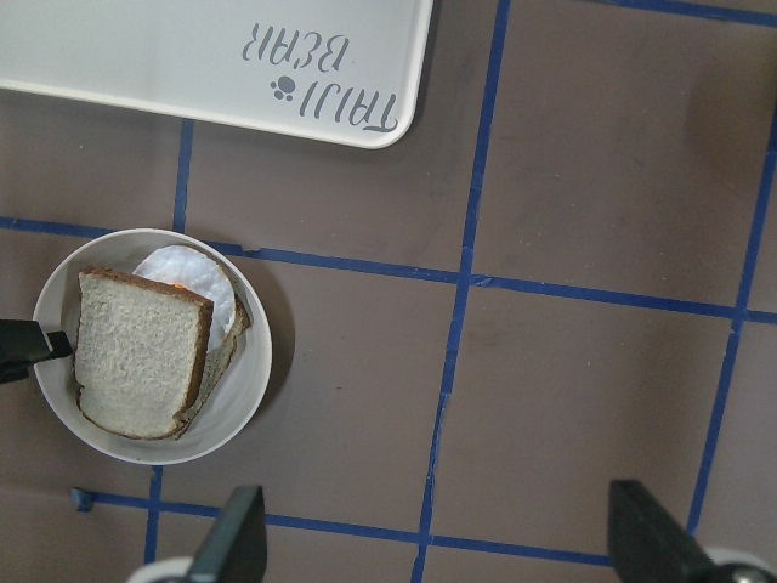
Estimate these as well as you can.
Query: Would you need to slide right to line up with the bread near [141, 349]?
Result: No
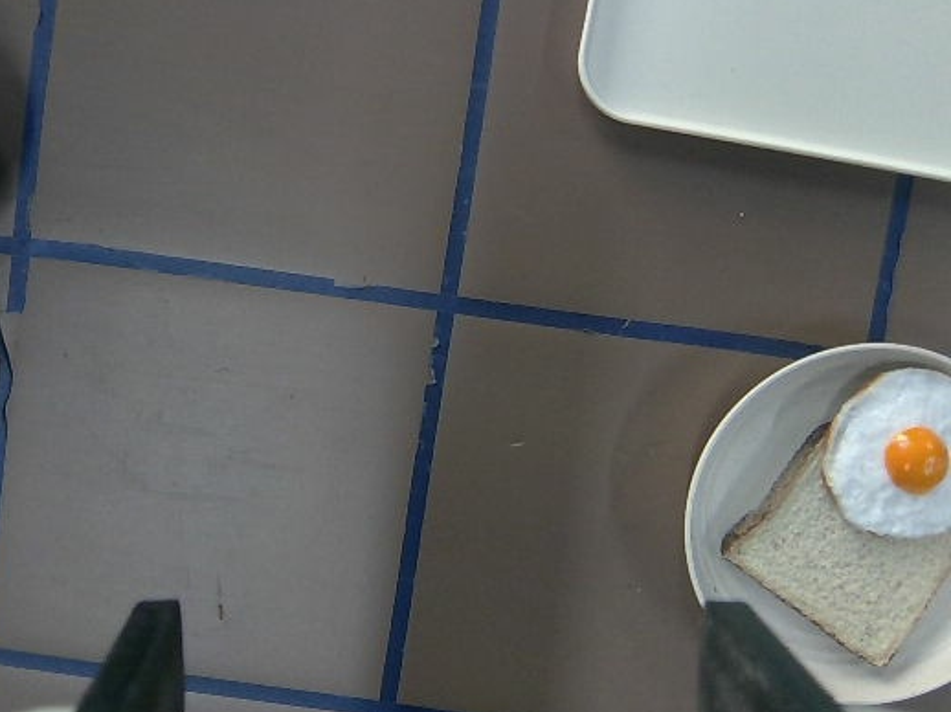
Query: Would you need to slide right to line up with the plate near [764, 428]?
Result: Yes
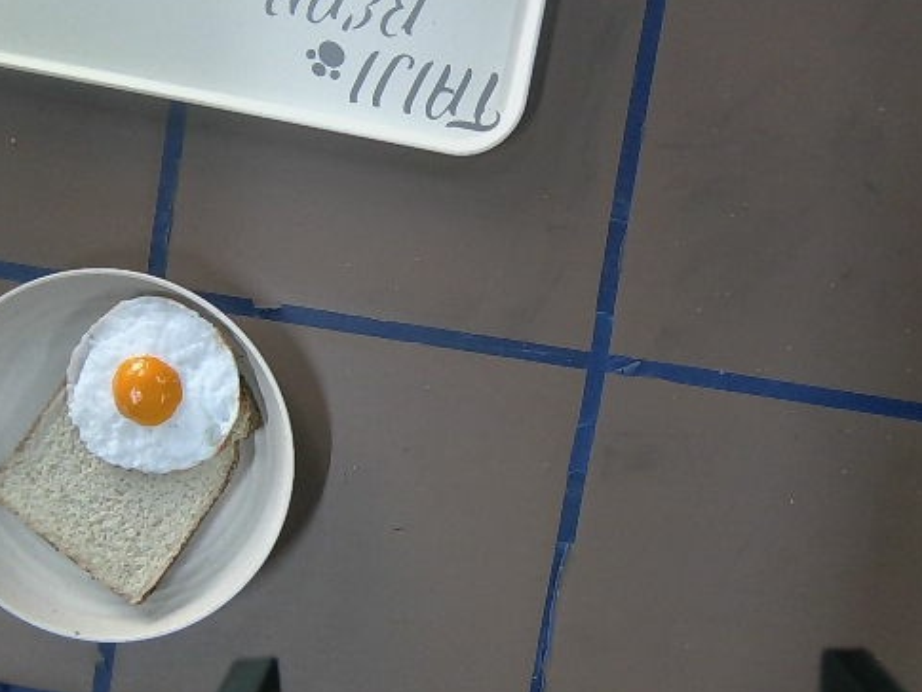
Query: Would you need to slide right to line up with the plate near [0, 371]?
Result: No
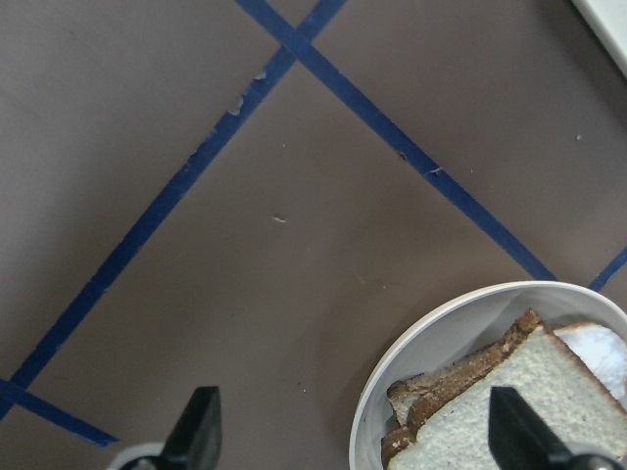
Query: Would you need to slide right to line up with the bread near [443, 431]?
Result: Yes
